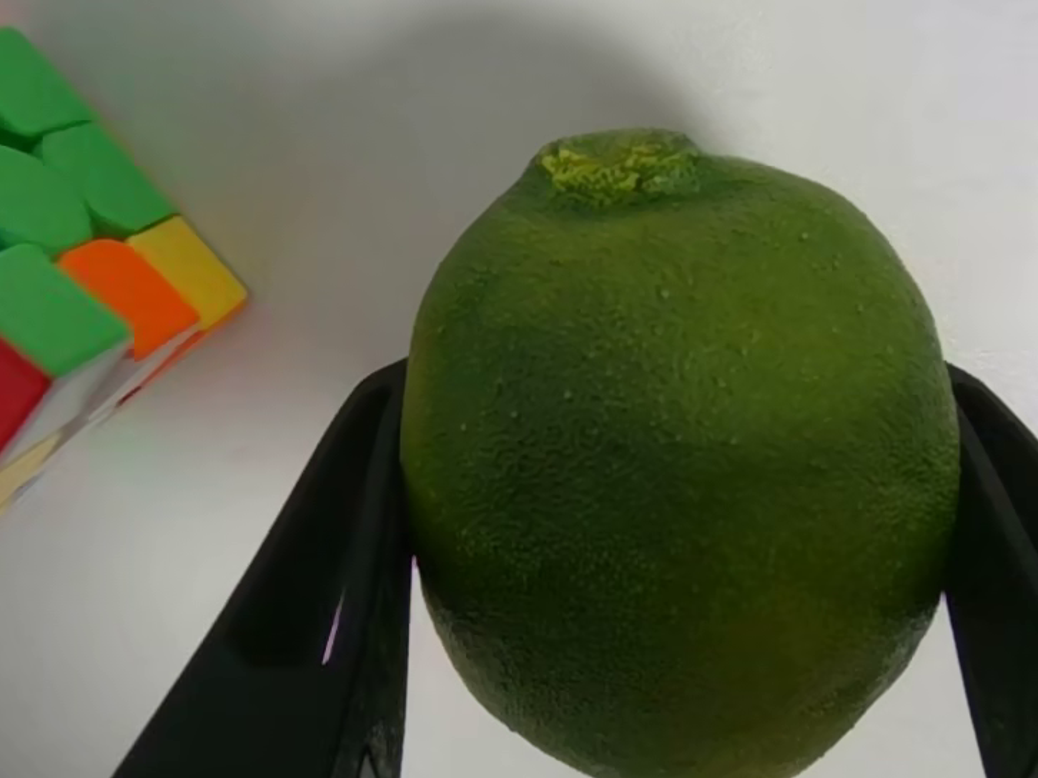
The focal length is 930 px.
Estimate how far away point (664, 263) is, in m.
0.091
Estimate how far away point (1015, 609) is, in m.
0.091
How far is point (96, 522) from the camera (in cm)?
19.7
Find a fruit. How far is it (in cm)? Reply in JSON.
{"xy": [684, 436], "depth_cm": 8.6}
